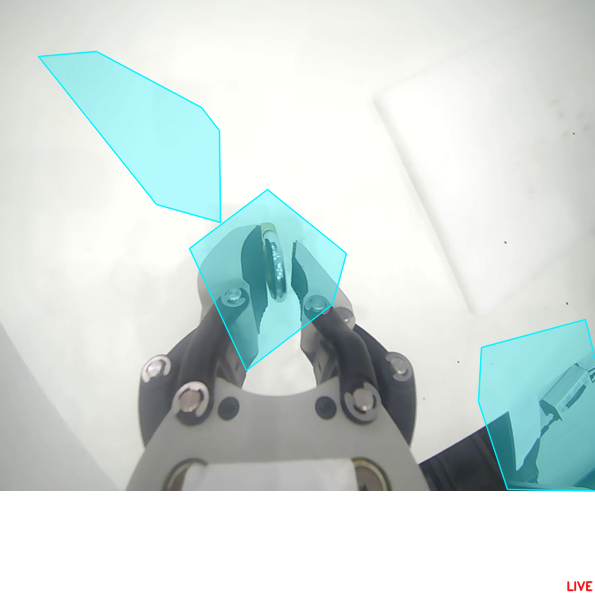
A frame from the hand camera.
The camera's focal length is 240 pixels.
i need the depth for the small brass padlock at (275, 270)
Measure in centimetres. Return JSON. {"result_cm": 11.2}
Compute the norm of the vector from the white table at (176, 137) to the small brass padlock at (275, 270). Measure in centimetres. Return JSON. {"result_cm": 11.8}
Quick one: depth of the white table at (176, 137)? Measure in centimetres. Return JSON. {"result_cm": 15.2}
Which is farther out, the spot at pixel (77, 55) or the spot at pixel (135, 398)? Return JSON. {"result": "spot at pixel (135, 398)"}
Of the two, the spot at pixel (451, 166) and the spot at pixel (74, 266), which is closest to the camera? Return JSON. {"result": "spot at pixel (74, 266)"}
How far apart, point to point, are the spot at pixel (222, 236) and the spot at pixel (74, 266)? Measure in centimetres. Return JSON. {"result_cm": 10.8}
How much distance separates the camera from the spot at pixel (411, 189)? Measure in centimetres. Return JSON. {"result_cm": 18.2}
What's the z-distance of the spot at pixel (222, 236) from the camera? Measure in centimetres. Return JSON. {"result_cm": 16.5}
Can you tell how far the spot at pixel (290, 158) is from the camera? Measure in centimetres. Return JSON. {"result_cm": 16.6}
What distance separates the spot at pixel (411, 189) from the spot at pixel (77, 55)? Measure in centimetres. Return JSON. {"result_cm": 25.3}
